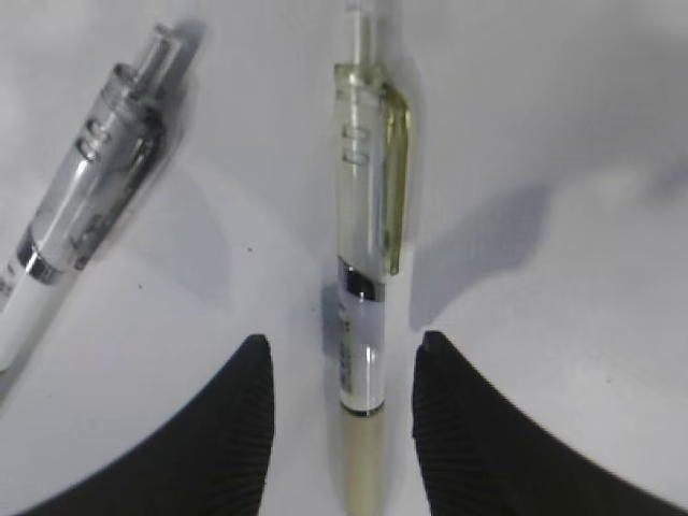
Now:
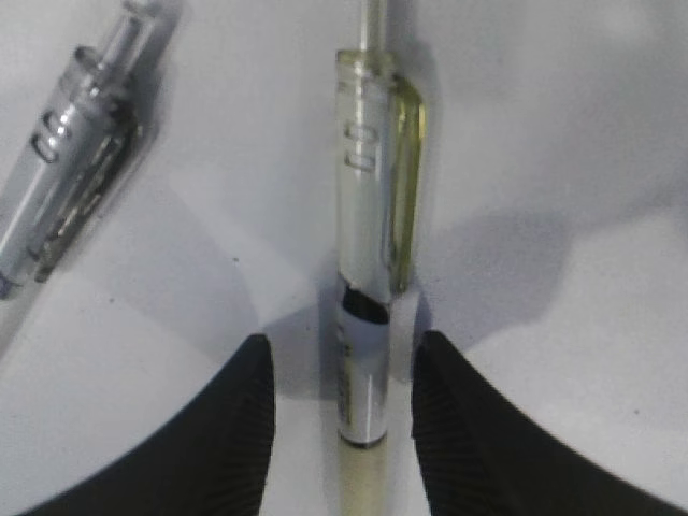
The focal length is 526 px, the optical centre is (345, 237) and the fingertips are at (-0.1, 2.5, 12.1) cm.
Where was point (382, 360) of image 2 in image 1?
[379, 334]
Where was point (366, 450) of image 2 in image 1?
[366, 418]
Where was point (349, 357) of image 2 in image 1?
[349, 332]
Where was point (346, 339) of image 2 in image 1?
[346, 316]
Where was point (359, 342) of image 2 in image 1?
[358, 318]
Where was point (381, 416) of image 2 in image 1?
[379, 386]
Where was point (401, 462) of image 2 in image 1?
[398, 433]
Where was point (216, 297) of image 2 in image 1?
[235, 281]
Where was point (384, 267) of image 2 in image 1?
[378, 251]
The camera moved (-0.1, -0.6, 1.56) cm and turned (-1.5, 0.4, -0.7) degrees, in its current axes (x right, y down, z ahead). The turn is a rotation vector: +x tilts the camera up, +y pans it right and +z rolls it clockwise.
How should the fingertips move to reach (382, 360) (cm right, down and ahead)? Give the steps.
Match in image 1: (379, 334)
Lens distortion: small
With the camera's turn undone = (379, 334) rotated by (1.5, -0.4, 0.7) degrees = (374, 320)
Shift in y = 320 − 360 = -40 px
Pixels from centre = 320 − 237 = 83 px
Depth = (focal length × move down − pixels from centre × move ahead) / shift = (526 × (-0.6) − 83 × 1.56) / (-40) = (-315.6 − 129.48) / (-40) = -445.08 / (-40) = 11.1 cm
Right of the camera = (x − centre x) × depth / focal length = (382 − 345) × 11.1 / 526 = 0.8 cm
Down from the camera = (y − centre y) × depth / focal length = (360 − 237) × 11.1 / 526 = 2.6 cm
Offset = (right, down, depth) − fingertips = (0.8, 2.6, 11.1) − (-0.1, 2.5, 12.1) = (0.9, 0.1, -1.0) cm
Between the fingers? yes
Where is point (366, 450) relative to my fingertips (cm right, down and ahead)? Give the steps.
Match in image 1: (366, 418)
Lens distortion: small
With the camera's turn undone = (366, 418) rotated by (1.5, -0.4, 0.7) degrees = (360, 403)
Shift in y = 403 − 450 = -47 px
Pixels from centre = 403 − 237 = 166 px
Depth = (focal length × move down − pixels from centre × move ahead) / shift = (526 × (-0.6) − 166 × 1.56) / (-47) = (-315.6 − 258.96) / (-47) = -574.56 / (-47) = 12.2 cm
Right of the camera = (x − centre x) × depth / focal length = (366 − 345) × 12.2 / 526 = 0.5 cm
Down from the camera = (y − centre y) × depth / focal length = (450 − 237) × 12.2 / 526 = 4.9 cm
Offset = (right, down, depth) − fingertips = (0.5, 4.9, 12.2) − (-0.1, 2.5, 12.1) = (0.6, 2.4, 0.1) cm
Between the fingers? no
